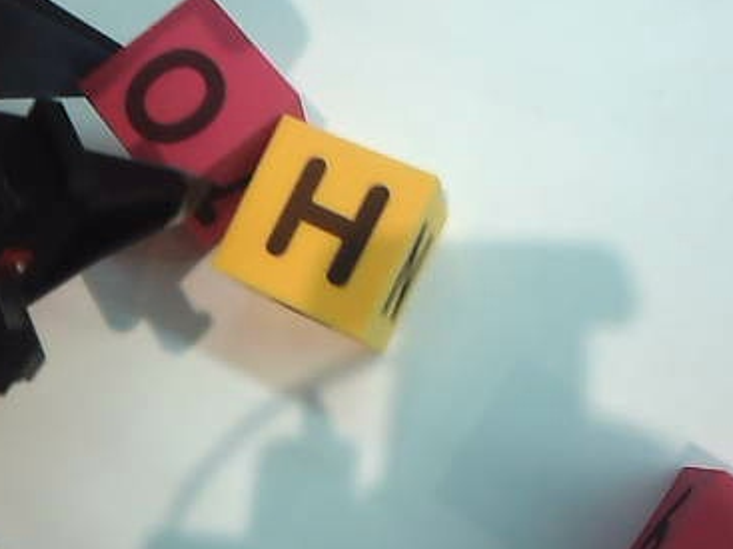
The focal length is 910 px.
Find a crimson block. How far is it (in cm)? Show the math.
Pixel: (190, 96)
Edge pixels: (143, 34), (251, 170)
Span in pixels = √((251 - 143)² + (170 - 34)²) = 174 px
Actual span ≈ 5.3 cm
Distance = focal length · actual span / span in pixels = 910 · 5.3 / 174 = 27.7 cm
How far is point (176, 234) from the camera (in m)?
0.323
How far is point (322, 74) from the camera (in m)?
0.319
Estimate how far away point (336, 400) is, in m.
0.298
